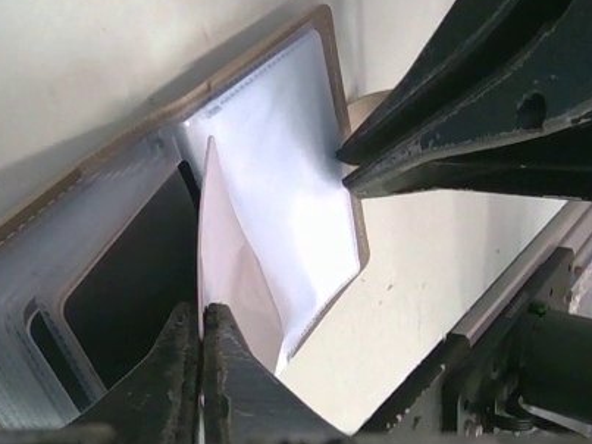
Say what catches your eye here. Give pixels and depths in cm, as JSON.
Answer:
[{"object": "dark card", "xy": [134, 272], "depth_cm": 12.9}]

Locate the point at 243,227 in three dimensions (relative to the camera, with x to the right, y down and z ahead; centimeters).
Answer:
(-1.5, 0.1, 17.7)

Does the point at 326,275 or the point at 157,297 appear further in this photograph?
the point at 326,275

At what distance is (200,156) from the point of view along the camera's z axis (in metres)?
0.156

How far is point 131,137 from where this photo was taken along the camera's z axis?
15.4 centimetres

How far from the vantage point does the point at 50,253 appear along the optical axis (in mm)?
123

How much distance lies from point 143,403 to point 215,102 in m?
0.101

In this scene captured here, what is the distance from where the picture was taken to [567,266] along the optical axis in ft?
1.570

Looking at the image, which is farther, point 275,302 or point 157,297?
point 275,302

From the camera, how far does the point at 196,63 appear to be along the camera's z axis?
169 mm

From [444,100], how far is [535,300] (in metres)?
0.283

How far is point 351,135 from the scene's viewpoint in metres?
0.207

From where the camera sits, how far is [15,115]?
0.127 meters

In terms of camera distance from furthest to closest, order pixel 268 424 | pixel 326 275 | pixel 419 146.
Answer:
pixel 326 275
pixel 419 146
pixel 268 424

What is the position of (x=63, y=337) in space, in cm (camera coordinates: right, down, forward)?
(-4.4, 2.2, 11.3)

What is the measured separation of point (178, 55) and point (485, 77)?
0.078 metres

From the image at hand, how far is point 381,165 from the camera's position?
0.191 m

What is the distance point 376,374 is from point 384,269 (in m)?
0.048
